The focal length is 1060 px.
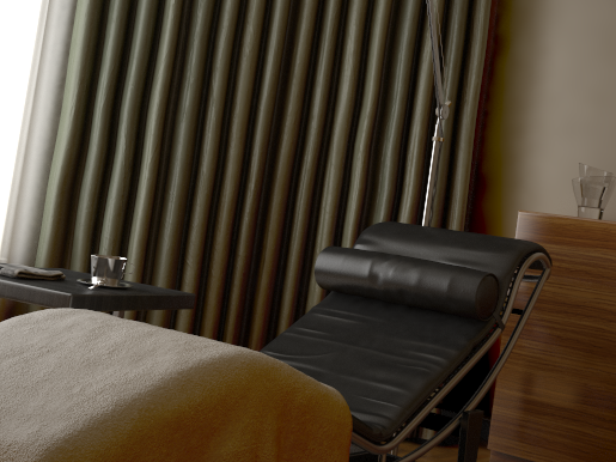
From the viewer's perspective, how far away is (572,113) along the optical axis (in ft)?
12.9

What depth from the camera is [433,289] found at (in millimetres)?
2857

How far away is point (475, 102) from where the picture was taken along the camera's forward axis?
3955 millimetres

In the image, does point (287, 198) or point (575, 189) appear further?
point (287, 198)

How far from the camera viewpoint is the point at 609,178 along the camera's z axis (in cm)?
350

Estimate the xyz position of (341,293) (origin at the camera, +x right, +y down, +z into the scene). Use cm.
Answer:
(10, 18, 316)

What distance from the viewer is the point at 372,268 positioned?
118 inches

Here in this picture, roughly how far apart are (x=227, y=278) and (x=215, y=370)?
1.97 meters

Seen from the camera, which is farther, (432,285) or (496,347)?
(496,347)

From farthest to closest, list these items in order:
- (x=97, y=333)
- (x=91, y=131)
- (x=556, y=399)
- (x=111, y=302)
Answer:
(x=91, y=131) → (x=556, y=399) → (x=111, y=302) → (x=97, y=333)

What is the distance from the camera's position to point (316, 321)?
3.05m

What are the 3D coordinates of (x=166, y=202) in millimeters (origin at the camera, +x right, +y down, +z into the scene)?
(-501, -104, 3857)

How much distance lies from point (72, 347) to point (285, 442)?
46 cm

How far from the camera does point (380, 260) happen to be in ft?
9.83

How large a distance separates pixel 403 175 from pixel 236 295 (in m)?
0.76

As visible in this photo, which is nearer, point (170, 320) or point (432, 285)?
point (432, 285)

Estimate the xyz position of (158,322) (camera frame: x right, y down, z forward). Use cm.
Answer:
(-52, 32, 384)

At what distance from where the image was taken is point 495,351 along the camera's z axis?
13.4 ft

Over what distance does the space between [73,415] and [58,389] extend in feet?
0.39

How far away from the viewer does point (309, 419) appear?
7.32 ft

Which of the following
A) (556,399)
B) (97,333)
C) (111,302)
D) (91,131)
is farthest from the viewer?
(91,131)

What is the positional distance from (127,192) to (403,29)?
1178 mm

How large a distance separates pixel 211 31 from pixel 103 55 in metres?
0.39
